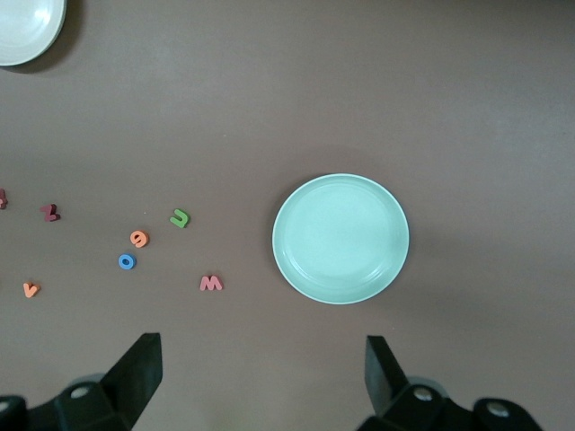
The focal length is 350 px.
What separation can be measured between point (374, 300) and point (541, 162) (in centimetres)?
31.4

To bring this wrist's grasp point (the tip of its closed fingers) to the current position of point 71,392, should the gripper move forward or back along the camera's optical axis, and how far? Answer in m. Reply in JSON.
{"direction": "back", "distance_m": 0.059}

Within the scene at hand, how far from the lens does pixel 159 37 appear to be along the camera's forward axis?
1.585 feet

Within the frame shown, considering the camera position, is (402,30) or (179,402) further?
(179,402)

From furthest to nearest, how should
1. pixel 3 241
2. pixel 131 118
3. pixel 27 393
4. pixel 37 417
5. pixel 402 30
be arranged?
pixel 27 393 → pixel 3 241 → pixel 131 118 → pixel 402 30 → pixel 37 417

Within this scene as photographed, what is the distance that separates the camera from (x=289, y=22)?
46.9 centimetres

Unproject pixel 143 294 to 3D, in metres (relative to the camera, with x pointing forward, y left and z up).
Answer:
(0.573, 0.242, -0.128)

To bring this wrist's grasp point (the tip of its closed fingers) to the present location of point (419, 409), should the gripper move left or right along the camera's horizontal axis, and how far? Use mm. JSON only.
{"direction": "right", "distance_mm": 48}

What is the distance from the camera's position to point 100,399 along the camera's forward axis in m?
0.10

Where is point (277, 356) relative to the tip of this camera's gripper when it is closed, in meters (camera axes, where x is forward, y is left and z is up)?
(0.420, 0.010, -0.175)

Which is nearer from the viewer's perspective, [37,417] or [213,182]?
[37,417]

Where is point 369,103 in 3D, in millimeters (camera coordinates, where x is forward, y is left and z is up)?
(487, -112, 159)

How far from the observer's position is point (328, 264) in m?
0.54

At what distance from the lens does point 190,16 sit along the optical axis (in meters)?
0.47

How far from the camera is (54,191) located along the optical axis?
0.54 metres

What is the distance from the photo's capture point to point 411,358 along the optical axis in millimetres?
569

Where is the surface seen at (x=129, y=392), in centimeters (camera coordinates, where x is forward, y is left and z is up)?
(11.9, 5.5, -6.1)

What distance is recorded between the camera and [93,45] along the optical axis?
49.1 centimetres

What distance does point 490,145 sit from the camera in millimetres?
490

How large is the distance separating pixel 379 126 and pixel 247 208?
227 mm

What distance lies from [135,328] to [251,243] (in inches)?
10.05

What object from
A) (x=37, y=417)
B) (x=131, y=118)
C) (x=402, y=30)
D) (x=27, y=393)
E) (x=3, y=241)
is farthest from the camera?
(x=27, y=393)

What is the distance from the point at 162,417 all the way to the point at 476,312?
574mm

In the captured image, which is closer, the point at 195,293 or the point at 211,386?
the point at 195,293

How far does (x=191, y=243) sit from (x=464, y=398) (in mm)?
520

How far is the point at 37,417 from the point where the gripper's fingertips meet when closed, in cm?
8.9

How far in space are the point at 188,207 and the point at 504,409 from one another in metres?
0.49
